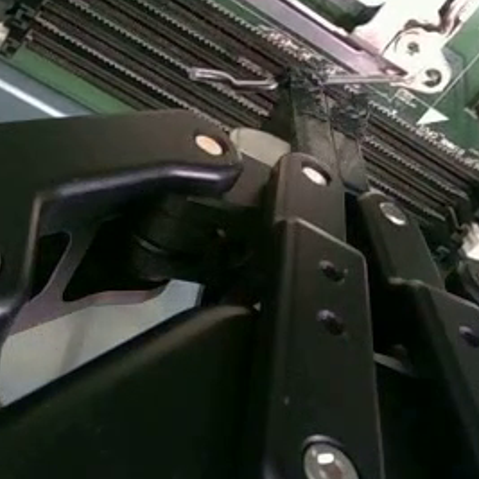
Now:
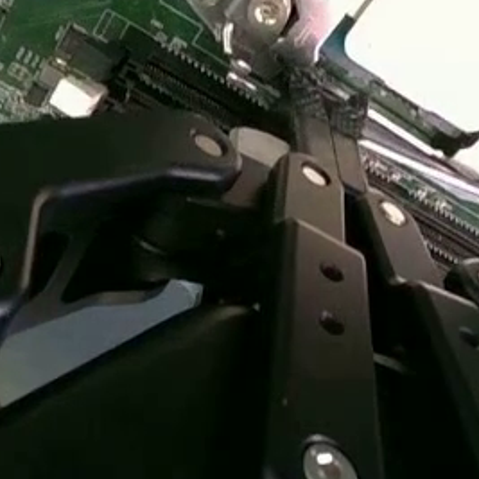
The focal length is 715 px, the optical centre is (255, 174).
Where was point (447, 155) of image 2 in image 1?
[348, 31]
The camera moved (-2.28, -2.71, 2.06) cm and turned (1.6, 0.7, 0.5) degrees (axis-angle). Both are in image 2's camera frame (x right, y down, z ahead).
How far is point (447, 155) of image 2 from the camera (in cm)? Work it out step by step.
In image 1: (348, 31)
Lens distortion: small
With the camera's turn undone = (348, 31) rotated by (-1.6, -0.7, -0.5) degrees = (338, 51)
Shift in x = 338 - 447 = -109 px
Pixels from centre = 338 - 255 = 83 px
Depth = (focal length × move right - pixels from centre × move ahead) / shift = (715 × (-2.28) - 83 × 2.06) / (-109) = (-1630.2 - 170.98) / (-109) = -1801.18 / (-109) = 16.5 cm
